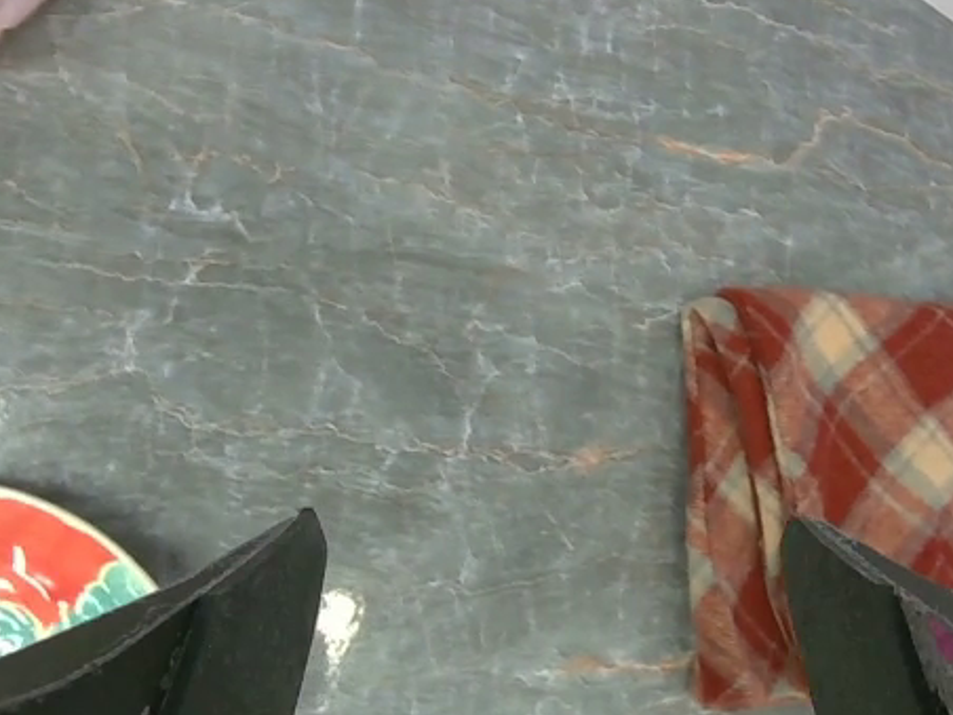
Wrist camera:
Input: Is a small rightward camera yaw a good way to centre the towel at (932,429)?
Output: Yes.
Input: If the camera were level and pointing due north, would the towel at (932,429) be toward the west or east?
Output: East.
